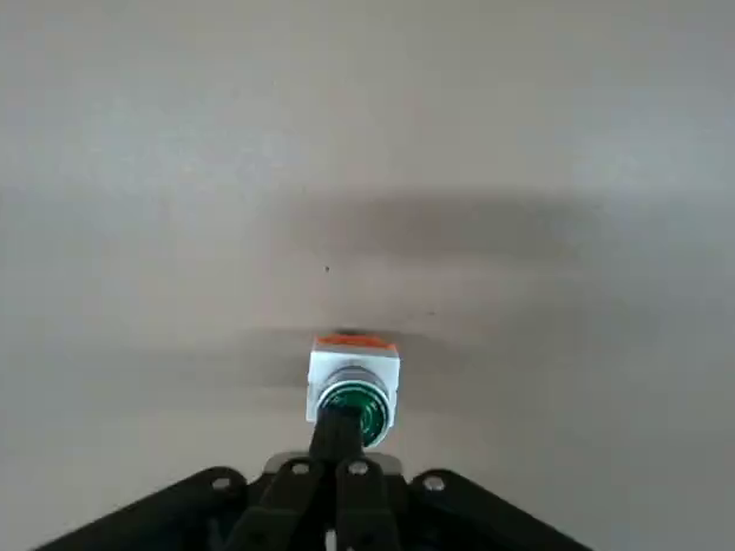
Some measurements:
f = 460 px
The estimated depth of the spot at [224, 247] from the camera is 22 cm.
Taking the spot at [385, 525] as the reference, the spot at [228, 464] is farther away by 16 cm.
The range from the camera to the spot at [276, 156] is 21 cm.
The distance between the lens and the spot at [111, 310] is 22 cm.
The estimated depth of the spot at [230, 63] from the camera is 20 cm.
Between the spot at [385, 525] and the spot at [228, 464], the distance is 18 cm.
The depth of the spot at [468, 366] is 23 cm.
